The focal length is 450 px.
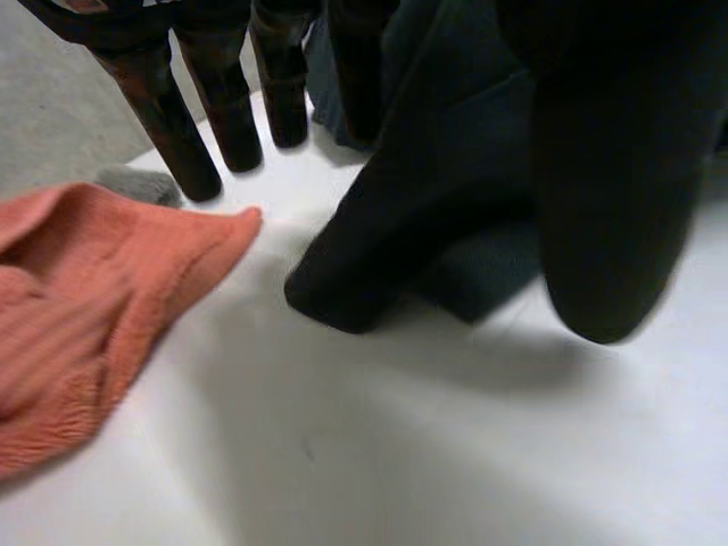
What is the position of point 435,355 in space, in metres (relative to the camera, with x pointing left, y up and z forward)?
(-0.020, -0.023, 0.129)

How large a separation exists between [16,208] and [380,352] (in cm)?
18.0

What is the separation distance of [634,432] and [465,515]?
42 mm

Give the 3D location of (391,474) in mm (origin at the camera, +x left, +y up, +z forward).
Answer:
(-6, -46, 104)

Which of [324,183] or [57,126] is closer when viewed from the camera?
[324,183]

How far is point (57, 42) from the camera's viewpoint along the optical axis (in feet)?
1.536

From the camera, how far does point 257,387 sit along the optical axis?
0.143 meters

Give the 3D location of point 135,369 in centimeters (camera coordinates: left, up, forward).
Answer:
(8.5, -3.4, 16.5)

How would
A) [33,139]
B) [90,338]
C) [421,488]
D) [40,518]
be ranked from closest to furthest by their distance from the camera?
1. [421,488]
2. [40,518]
3. [90,338]
4. [33,139]

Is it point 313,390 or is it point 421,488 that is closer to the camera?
point 421,488

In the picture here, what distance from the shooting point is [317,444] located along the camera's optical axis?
118 mm

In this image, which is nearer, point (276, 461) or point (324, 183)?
point (276, 461)

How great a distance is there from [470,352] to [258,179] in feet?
0.710

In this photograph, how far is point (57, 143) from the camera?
488mm

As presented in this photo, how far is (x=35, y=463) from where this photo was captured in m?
0.144

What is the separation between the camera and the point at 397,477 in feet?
0.339

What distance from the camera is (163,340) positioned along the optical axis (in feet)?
0.598

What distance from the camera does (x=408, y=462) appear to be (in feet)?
0.346

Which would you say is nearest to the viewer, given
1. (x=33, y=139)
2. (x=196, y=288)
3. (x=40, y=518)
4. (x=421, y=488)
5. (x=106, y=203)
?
(x=421, y=488)

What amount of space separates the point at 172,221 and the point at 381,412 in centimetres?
17.2

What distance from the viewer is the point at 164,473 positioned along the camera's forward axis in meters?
0.127

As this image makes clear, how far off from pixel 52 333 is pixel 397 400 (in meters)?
0.118
